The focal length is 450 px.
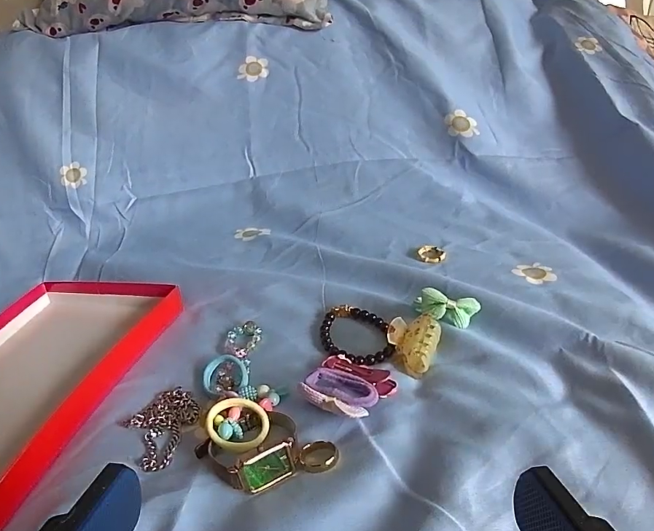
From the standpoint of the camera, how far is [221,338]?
0.372m

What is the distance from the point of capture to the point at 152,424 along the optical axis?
0.925 ft

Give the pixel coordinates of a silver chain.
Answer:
[162, 418]

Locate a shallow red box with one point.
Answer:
[82, 414]

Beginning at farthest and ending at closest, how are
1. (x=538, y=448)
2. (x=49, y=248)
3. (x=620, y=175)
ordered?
(x=49, y=248)
(x=620, y=175)
(x=538, y=448)

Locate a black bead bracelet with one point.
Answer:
(356, 334)

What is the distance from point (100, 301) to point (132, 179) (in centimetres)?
25.4

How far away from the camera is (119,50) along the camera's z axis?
0.640 m

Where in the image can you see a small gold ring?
[430, 254]

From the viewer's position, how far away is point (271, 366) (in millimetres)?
332

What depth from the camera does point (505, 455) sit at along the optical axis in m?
0.215

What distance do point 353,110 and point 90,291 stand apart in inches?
17.16

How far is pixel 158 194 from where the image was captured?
2.091 ft

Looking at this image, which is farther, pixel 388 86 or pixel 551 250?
pixel 388 86

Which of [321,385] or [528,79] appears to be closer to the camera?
[321,385]

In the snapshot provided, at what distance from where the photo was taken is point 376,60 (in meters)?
0.641

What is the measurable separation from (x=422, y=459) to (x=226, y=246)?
37.5 cm

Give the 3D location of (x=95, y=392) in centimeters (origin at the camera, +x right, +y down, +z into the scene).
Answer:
(-17.9, 9.2, 30.1)

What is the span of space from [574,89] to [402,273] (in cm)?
47.1

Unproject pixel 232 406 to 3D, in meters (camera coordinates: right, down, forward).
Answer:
(-0.060, 0.089, 0.271)

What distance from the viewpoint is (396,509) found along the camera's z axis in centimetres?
19.6
